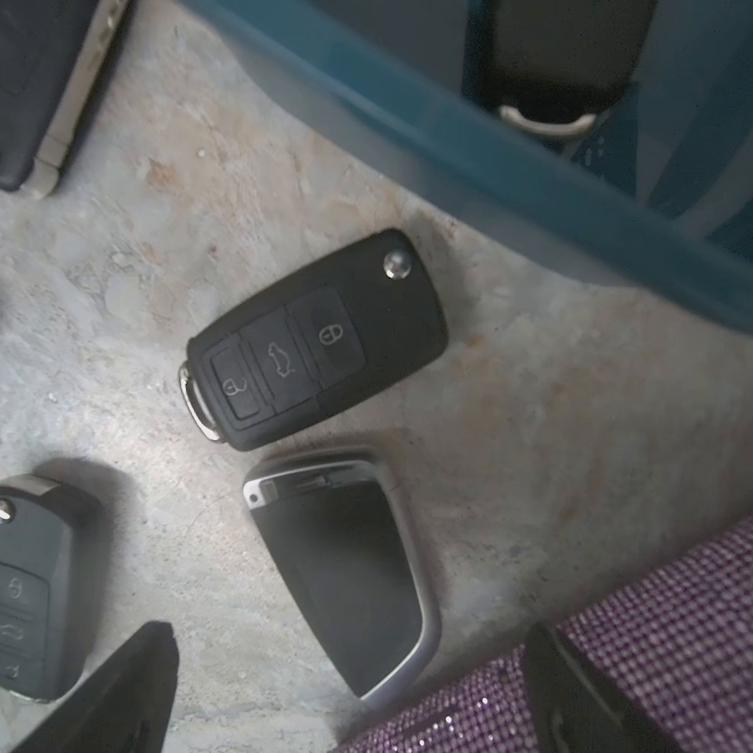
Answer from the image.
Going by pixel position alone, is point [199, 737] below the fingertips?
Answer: Yes.
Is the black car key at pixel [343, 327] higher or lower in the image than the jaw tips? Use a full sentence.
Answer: The black car key at pixel [343, 327] is higher in the image.
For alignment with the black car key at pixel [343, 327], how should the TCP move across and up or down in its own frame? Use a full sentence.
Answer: To line the gripper up with the black car key at pixel [343, 327] in its own frame, it should move 0.2 cm left and 5.5 cm up.
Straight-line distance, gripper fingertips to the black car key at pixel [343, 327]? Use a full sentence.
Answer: From the end effector fingertips to the black car key at pixel [343, 327] it is 6.6 cm.
